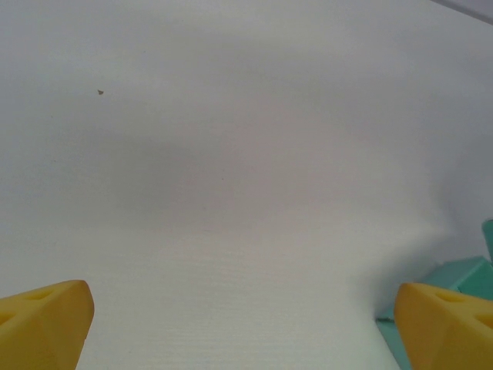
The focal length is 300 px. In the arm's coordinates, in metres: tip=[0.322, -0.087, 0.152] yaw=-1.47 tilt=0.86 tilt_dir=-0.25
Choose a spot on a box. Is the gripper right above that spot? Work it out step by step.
Box: pixel (454, 277)
Going straight down, the gripper lands at: (178, 292)
Offset right in the image ≈ 0.220 m
Offset up in the image ≈ 0.011 m
Image right, in the arm's axes = (cos(yaw), sin(yaw)) = (cos(-1.47), sin(-1.47)) = (0.101, -0.995)
Image up, in the arm's axes = (-sin(yaw), cos(yaw)) = (0.995, 0.101)
Move = offset right · image right + offset up · image up = 0.220 · (0.101, -0.995) + 0.011 · (0.995, 0.101) = (0.033, -0.218) m
Target = tip + move = (0.322, -0.087) + (0.033, -0.218) = (0.355, -0.305) m
Distance to move = √(0.033² + (-0.218)²) = 0.220 m
Lined up (within 0.02 m)? 0.220 ≥ 0.02, so no
